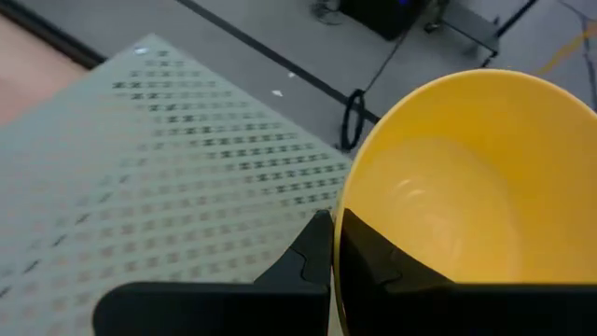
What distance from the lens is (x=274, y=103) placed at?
156.9 cm

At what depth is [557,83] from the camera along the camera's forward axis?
252.3 cm

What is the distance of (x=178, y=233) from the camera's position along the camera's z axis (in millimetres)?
187

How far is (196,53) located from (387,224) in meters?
1.696

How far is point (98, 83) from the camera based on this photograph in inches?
8.66

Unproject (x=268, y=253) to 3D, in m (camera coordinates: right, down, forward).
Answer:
(-0.021, 0.055, 0.197)

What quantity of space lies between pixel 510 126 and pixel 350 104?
143.1 centimetres

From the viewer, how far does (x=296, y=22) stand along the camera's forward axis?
6.387ft

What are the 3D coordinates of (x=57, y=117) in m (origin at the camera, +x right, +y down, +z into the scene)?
(-0.162, -0.035, 0.199)

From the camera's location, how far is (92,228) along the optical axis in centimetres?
17.4

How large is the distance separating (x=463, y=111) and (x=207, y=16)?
1954 millimetres

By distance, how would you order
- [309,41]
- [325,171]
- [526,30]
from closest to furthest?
1. [325,171]
2. [309,41]
3. [526,30]

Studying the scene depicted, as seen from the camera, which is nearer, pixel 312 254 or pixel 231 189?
pixel 312 254

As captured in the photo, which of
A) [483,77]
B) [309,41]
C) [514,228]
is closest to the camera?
[483,77]

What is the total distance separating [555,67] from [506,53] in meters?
0.574

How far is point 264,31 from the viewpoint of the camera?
1821 millimetres

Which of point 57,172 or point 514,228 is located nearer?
point 514,228

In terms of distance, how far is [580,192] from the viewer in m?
0.129

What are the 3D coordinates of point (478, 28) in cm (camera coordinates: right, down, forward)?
(143.4, -113.4, 240.0)

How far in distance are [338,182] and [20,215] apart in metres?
0.201

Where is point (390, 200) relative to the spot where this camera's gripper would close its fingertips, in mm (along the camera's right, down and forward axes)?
(29, -5, 24)

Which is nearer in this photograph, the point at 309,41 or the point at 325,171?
the point at 325,171

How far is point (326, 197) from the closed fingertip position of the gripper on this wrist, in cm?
12.2

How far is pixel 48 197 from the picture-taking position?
17.5 centimetres

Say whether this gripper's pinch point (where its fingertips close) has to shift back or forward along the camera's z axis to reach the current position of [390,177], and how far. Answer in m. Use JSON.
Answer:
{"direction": "forward", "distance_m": 0.024}

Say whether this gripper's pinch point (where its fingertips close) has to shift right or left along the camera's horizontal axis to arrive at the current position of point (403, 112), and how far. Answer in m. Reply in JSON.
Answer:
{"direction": "right", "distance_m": 0.029}

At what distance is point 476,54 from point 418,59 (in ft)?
2.172
